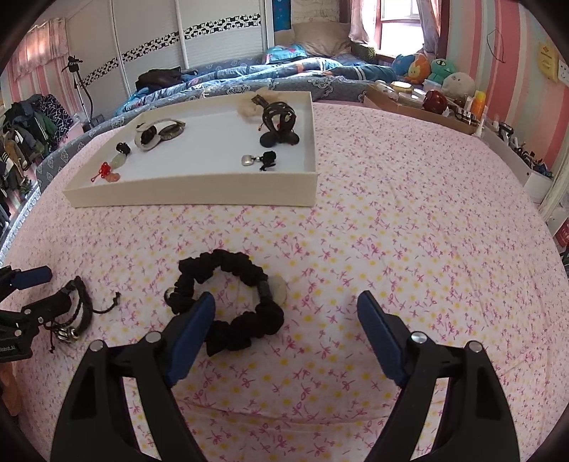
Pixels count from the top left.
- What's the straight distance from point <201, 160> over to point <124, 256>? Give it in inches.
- Approximately 5.4 inches
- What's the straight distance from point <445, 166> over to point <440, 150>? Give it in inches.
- Approximately 1.9 inches
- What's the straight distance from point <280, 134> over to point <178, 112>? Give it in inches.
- Approximately 9.5 inches
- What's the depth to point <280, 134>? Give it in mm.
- Approximately 228 millimeters
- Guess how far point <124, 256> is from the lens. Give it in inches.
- Approximately 5.9 inches
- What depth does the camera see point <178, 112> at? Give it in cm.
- Approximately 32.5 centimeters
